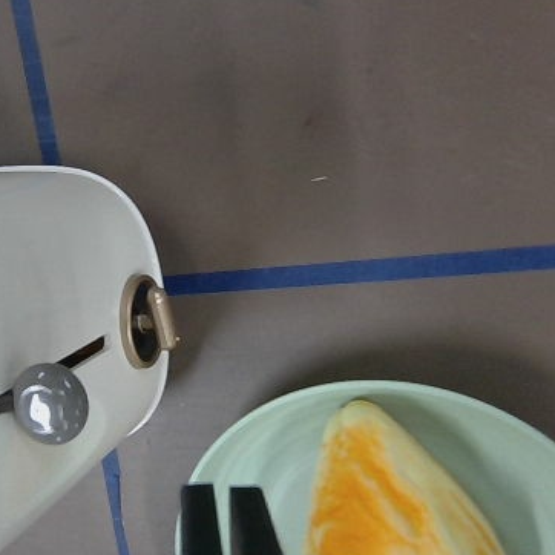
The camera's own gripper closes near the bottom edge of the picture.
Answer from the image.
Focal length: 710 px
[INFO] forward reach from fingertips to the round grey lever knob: 0.049 m
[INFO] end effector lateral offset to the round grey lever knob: Left: 0.046 m
